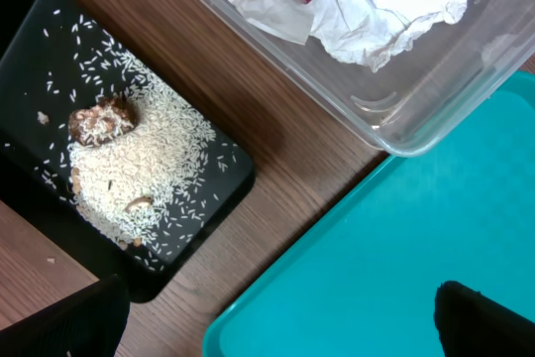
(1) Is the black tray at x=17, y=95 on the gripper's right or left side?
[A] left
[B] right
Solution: [A]
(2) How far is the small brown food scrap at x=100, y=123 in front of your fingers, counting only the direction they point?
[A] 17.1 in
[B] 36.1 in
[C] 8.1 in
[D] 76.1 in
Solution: [C]
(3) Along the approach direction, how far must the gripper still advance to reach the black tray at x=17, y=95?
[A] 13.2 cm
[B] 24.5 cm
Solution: [B]
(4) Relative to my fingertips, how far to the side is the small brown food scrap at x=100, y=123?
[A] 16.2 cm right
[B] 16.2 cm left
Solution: [B]
